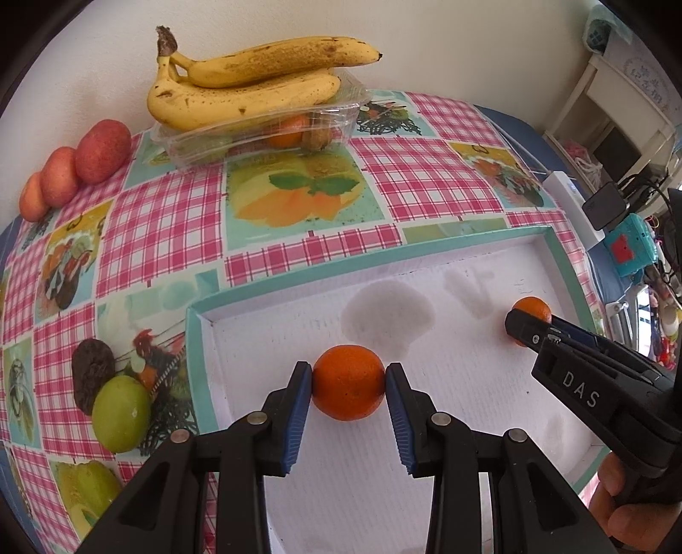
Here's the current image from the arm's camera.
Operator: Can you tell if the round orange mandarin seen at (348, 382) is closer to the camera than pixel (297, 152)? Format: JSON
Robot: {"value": true}
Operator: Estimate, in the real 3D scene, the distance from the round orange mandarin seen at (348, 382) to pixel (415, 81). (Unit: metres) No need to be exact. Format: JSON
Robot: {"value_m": 0.41}
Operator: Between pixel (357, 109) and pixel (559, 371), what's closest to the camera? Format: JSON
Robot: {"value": "pixel (559, 371)"}
